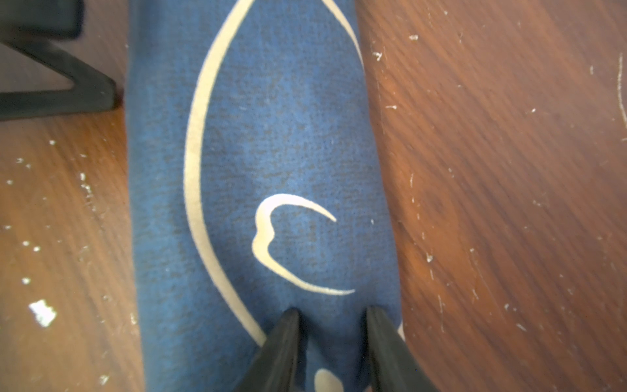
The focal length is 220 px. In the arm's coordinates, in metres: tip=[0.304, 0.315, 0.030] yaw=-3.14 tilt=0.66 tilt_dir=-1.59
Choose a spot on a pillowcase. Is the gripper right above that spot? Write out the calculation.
Pillowcase: pixel (272, 152)
Going straight down, the gripper lands at: (330, 323)
Offset right in the picture ≈ -0.025 m
Offset up in the picture ≈ 0.065 m
Picture right, in the arm's axes = (cos(yaw), sin(yaw)) = (cos(-3.14), sin(-3.14)) = (-1.000, -0.002)
Picture up, in the arm's axes = (-sin(yaw), cos(yaw)) = (0.002, -1.000)
Move = offset right * picture right + offset up * picture up = -0.025 * (-1.000, -0.002) + 0.065 * (0.002, -1.000) = (0.025, -0.065) m
New position = tip + move = (0.304, 0.315) + (0.025, -0.065) = (0.329, 0.250) m
Distance to move = sqrt(0.025^2 + (-0.065)^2) = 0.070 m
Lined up (within 0.02 m)? 0.070 >= 0.02, so no
